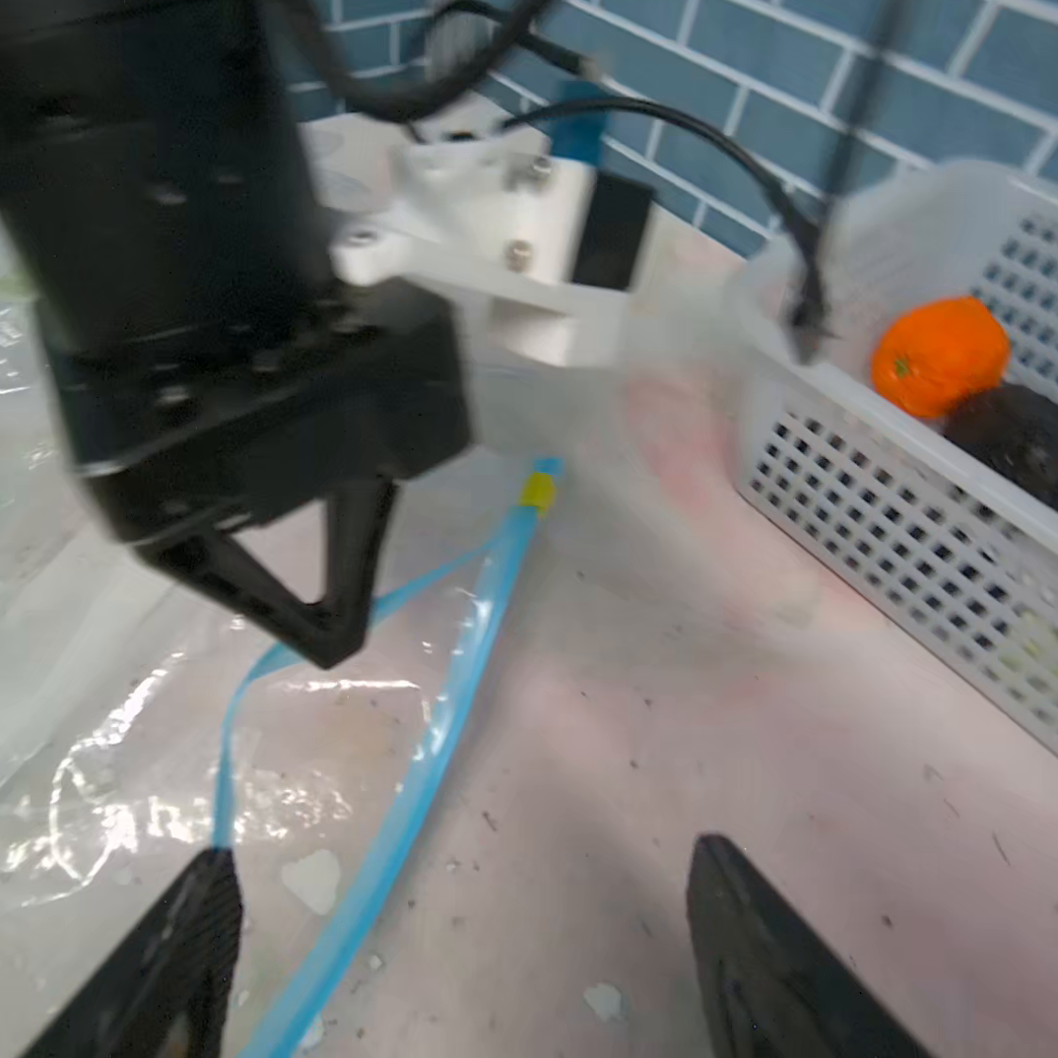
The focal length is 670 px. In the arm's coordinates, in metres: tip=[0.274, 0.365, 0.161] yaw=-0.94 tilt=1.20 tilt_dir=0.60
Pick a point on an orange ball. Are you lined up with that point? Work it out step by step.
Orange ball: pixel (942, 354)
Going straight down, the gripper lands at: (408, 1017)
Gap right in the image ~ 0.279 m
Gap up in the image ~ 0.269 m
Image right, in the arm's axes = (cos(yaw), sin(yaw)) = (cos(-0.94), sin(-0.94)) = (0.590, -0.808)
Image up, in the arm's axes = (-sin(yaw), cos(yaw)) = (0.808, 0.590)
Move = gap right * image right + gap up * image up = 0.279 * (0.590, -0.808) + 0.269 * (0.808, 0.590) = (0.382, -0.067) m
Goal = tip + move = (0.274, 0.365) + (0.382, -0.067) = (0.656, 0.298) m
Length of the move = sqrt(0.382**2 + (-0.067)**2) = 0.388 m
Lined up (within 0.02 m)? 0.388 >= 0.02, so no
